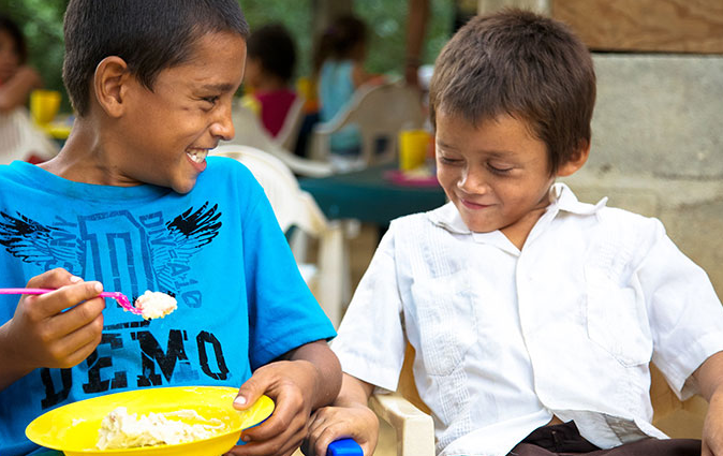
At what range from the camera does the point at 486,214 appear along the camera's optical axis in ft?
6.24

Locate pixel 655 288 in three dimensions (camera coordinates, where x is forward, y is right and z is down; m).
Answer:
(1.93, 0.58, 0.12)

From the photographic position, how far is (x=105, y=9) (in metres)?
1.61

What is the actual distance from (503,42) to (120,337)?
0.95 meters

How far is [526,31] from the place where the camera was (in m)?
1.97

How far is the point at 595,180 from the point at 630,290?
755mm

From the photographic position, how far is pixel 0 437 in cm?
150

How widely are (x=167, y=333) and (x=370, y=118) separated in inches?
186

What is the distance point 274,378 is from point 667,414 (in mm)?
998

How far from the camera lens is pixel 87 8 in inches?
64.1

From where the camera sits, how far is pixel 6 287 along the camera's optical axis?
1.53 meters

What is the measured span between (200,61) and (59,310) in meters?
0.52

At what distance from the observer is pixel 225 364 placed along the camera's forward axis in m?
1.61

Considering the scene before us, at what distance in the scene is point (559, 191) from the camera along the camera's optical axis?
2.02 metres

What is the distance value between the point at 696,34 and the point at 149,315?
1.88 meters

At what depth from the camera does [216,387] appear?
1.50 metres

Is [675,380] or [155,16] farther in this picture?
[675,380]

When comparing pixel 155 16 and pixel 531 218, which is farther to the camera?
pixel 531 218

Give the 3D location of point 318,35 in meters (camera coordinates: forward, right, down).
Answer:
(9.31, -0.42, -1.85)

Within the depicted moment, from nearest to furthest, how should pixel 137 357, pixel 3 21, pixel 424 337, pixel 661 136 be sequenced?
pixel 137 357, pixel 424 337, pixel 661 136, pixel 3 21

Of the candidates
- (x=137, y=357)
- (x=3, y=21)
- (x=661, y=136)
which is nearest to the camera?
(x=137, y=357)

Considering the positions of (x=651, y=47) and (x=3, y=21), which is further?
(x=3, y=21)

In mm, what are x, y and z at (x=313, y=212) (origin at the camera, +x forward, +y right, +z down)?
(3554, -176, -55)
